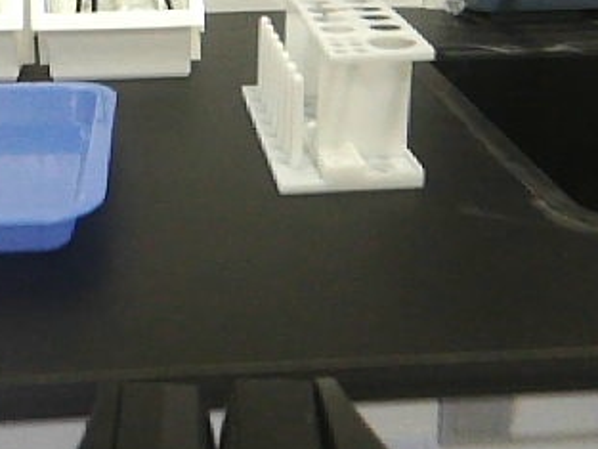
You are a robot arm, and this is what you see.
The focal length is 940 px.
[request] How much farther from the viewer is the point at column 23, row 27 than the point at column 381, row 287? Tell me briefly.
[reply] Roughly 29 centimetres farther from the camera.
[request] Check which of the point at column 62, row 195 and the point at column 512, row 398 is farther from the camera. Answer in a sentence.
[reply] The point at column 62, row 195 is the more distant one.
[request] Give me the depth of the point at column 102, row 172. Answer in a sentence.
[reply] It's 58 centimetres away.
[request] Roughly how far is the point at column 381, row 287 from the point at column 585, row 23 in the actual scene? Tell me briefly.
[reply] Approximately 64 centimetres.
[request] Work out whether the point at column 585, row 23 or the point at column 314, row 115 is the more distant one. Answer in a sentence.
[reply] The point at column 585, row 23 is further away.
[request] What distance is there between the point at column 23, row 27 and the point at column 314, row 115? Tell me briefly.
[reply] Around 31 centimetres.
